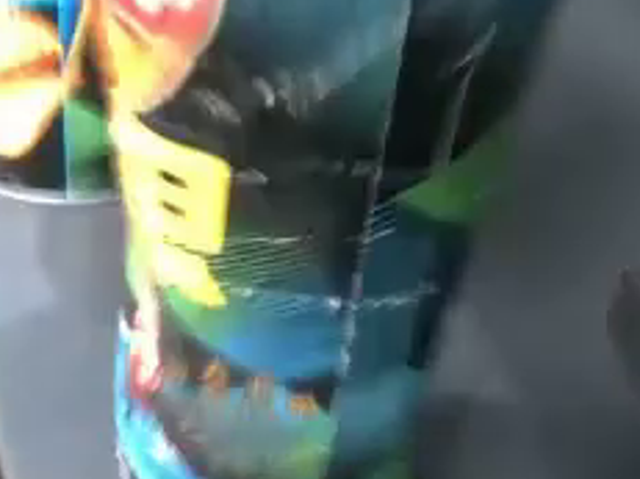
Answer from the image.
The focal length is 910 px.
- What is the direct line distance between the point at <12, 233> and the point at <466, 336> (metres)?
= 0.157
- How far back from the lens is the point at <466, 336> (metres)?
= 0.292
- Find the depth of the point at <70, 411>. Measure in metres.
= 0.255
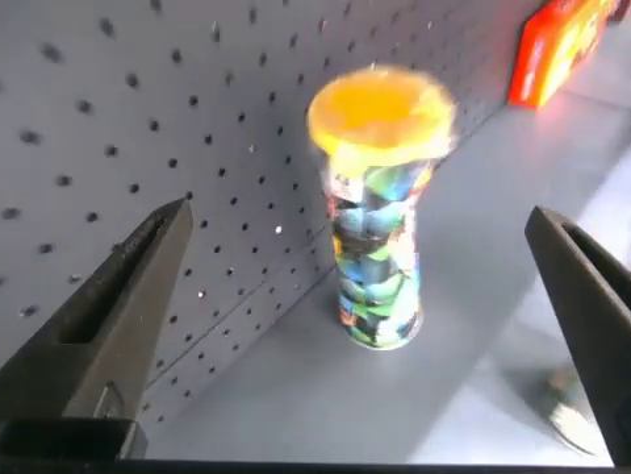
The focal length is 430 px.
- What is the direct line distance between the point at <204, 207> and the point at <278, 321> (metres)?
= 0.148
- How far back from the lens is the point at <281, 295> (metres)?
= 0.376
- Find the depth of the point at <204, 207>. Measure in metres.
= 0.278
